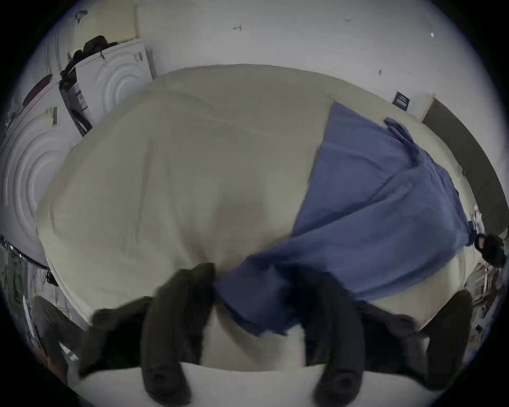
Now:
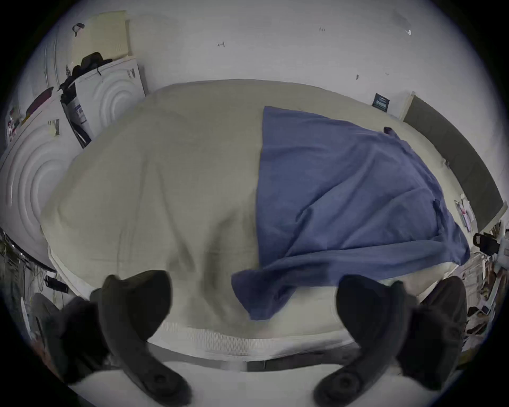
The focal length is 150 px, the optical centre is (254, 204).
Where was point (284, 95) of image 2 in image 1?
[312, 83]
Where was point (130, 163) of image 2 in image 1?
[130, 154]
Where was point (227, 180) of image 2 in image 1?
[270, 186]
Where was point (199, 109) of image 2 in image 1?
[218, 91]
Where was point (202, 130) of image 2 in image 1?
[225, 114]
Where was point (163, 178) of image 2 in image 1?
[174, 178]
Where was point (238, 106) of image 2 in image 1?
[266, 90]
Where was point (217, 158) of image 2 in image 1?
[252, 153]
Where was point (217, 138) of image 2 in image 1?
[247, 125]
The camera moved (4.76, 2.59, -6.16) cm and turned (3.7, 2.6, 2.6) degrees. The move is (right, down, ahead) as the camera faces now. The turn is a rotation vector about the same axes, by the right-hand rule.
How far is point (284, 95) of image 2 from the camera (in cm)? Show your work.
Same point in image 1: (312, 83)
Lens distortion: too large to triangulate
Depth by eye ≈ 48.6 cm
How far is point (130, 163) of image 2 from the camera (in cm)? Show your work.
Same point in image 1: (130, 154)
Lens distortion: too large to triangulate
Depth by eye ≈ 23.0 cm
